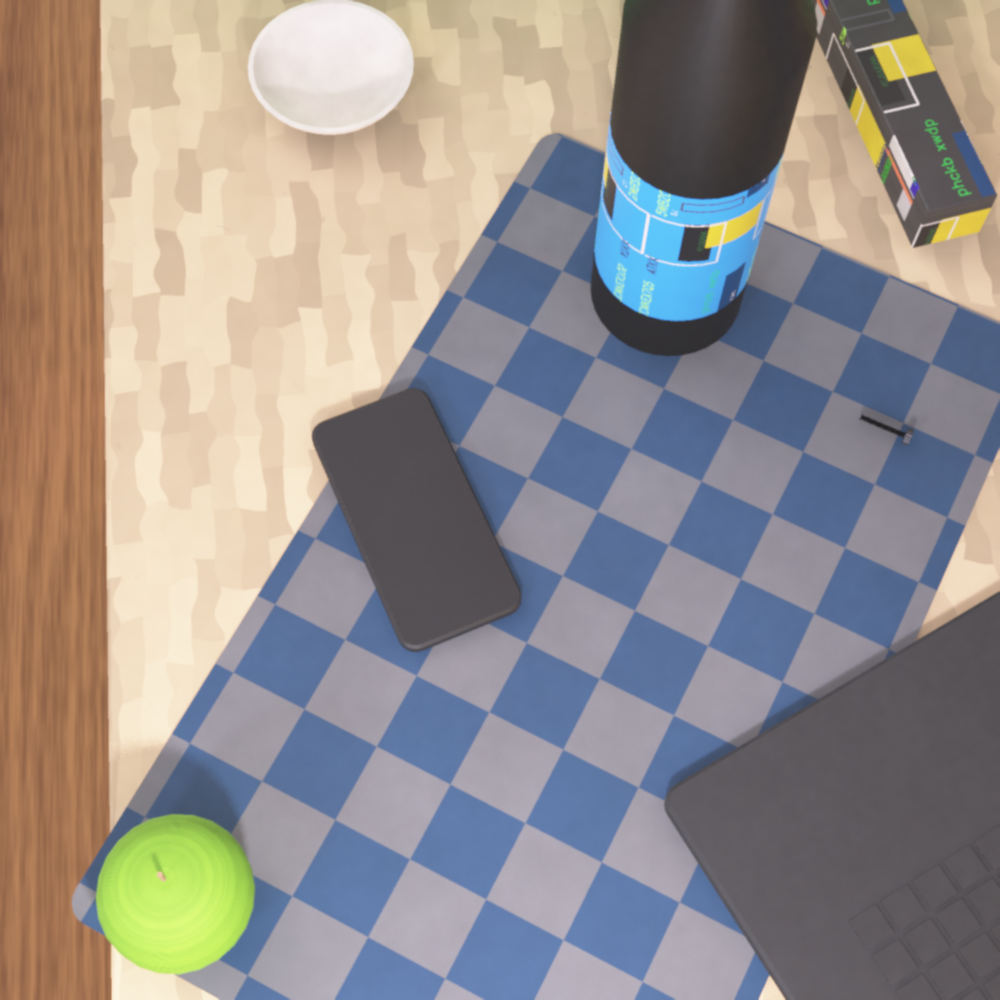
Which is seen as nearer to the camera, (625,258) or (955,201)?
(625,258)

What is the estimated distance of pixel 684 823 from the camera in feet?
2.673

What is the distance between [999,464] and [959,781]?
18.9 cm

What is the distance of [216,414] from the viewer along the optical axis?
0.919 metres

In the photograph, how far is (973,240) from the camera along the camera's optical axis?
97.2 cm

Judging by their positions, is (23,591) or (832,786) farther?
(23,591)

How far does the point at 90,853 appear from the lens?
5.193 ft

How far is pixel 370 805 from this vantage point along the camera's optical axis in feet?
2.719

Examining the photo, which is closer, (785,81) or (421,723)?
(785,81)

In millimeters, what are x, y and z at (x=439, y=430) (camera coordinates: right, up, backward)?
(-33, 38, -906)

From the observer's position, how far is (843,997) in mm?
782

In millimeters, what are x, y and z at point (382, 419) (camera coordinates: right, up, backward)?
(-65, 44, -908)

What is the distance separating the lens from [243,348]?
0.936 metres

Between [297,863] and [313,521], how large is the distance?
185 mm

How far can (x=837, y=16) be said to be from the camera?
0.990 meters

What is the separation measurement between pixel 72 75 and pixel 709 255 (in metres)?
1.332

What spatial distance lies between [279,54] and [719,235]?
335 mm
